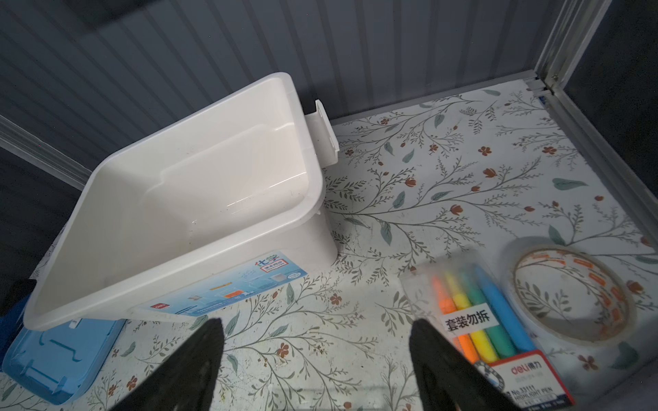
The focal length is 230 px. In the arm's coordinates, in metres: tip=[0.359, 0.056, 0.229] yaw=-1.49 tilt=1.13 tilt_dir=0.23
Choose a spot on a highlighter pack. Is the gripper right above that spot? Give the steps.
Highlighter pack: at (453, 293)
Going straight down, the gripper lands at: (371, 364)
Gap right in the picture ≈ 0.101 m
Gap up in the picture ≈ 0.058 m
Picture right, in the arm's axes = (cos(yaw), sin(yaw)) = (cos(-1.49), sin(-1.49)) = (0.081, -0.997)
Picture up, in the arm's axes = (-sin(yaw), cos(yaw)) = (0.997, 0.081)
Move = gap right * picture right + gap up * picture up = 0.101 * (0.081, -0.997) + 0.058 * (0.997, 0.081) = (0.066, -0.096) m
Target = tip + move = (0.359, 0.056) + (0.066, -0.096) = (0.425, -0.040) m
Length of the move = sqrt(0.066^2 + (-0.096)^2) = 0.116 m
Lined up (within 0.02 m)? 0.116 >= 0.02, so no
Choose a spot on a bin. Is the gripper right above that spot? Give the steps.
Bin: at (197, 224)
Going straight down, the gripper lands at: (371, 364)
Gap right in the picture ≈ -0.308 m
Gap up in the picture ≈ 0.226 m
Picture right, in the arm's axes = (cos(yaw), sin(yaw)) = (cos(-1.49), sin(-1.49)) = (0.081, -0.997)
Picture up, in the arm's axes = (-sin(yaw), cos(yaw)) = (0.997, 0.081)
Move = gap right * picture right + gap up * picture up = -0.308 * (0.081, -0.997) + 0.226 * (0.997, 0.081) = (0.200, 0.325) m
Target = tip + move = (0.359, 0.056) + (0.200, 0.325) = (0.559, 0.381) m
Length of the move = sqrt(0.200^2 + 0.325^2) = 0.382 m
Lined up (within 0.02 m)? 0.382 >= 0.02, so no
